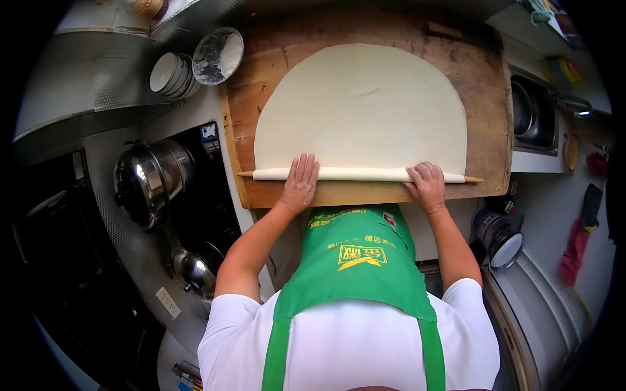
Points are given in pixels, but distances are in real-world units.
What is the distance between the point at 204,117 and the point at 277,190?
41.2cm

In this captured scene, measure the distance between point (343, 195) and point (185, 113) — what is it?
0.690 m

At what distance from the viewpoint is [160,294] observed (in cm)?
70.1

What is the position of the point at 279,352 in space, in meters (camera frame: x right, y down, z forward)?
(-0.043, 0.188, 0.181)

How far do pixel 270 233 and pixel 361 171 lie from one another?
0.293m

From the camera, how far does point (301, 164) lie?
527mm

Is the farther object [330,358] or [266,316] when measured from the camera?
[266,316]

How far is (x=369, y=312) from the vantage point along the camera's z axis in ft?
0.684

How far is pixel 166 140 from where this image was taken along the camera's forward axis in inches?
27.07

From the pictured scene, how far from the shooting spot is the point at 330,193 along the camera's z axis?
59.0 centimetres

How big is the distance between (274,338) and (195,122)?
773 millimetres

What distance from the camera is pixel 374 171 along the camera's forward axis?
54.3 centimetres

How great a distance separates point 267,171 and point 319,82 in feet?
0.978

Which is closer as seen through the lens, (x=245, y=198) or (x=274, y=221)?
(x=274, y=221)

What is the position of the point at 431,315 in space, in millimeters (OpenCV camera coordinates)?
(159, 167, 205)

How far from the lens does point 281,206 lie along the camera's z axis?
1.772ft

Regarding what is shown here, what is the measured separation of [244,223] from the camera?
760 mm

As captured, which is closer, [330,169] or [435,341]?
[435,341]

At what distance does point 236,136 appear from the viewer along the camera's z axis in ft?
1.931

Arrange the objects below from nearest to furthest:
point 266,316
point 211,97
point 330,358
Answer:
point 330,358, point 266,316, point 211,97

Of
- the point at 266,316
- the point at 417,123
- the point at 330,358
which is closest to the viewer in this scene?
the point at 330,358

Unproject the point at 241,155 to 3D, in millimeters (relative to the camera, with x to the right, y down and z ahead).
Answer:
(-242, -123, 609)

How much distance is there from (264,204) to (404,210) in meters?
1.336
